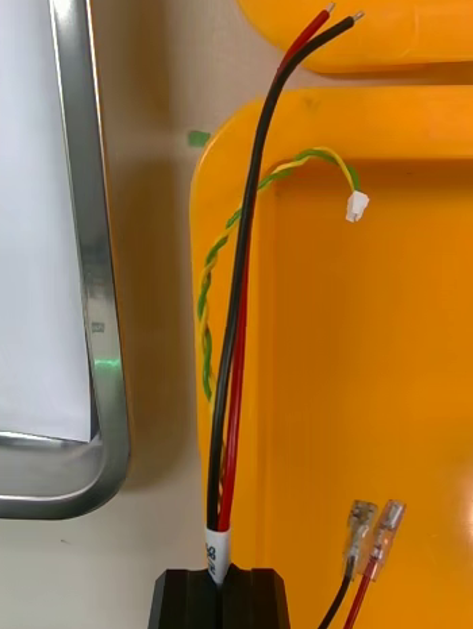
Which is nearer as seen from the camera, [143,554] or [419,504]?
[419,504]

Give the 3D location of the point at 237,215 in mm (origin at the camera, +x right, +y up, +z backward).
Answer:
(0, 23, -124)

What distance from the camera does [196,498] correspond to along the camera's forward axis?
23.6cm

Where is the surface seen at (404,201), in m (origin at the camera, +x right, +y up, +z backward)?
(0.058, 0.039, -0.187)

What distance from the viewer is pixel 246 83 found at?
0.595 ft

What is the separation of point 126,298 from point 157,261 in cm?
2.0

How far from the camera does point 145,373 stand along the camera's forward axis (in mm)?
218

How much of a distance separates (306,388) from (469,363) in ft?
0.204

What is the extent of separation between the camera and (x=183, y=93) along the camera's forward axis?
0.603 feet

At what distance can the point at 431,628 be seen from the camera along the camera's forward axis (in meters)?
0.244

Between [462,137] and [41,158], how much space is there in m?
0.139

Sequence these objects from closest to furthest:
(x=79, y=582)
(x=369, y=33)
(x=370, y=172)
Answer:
(x=369, y=33) → (x=370, y=172) → (x=79, y=582)

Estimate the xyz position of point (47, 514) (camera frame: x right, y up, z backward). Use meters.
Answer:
(-0.074, -0.079, -0.204)

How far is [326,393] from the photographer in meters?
0.212

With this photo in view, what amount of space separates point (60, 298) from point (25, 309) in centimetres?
1.6

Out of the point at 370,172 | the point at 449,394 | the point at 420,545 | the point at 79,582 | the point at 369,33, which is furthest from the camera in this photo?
the point at 79,582

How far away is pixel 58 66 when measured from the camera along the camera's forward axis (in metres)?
0.154

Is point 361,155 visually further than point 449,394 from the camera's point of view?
No

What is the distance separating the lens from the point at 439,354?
203 mm

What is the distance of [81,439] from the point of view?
22.0 centimetres

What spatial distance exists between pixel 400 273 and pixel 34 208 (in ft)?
0.446

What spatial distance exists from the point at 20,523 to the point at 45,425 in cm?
6.2

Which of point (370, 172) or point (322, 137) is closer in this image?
point (322, 137)
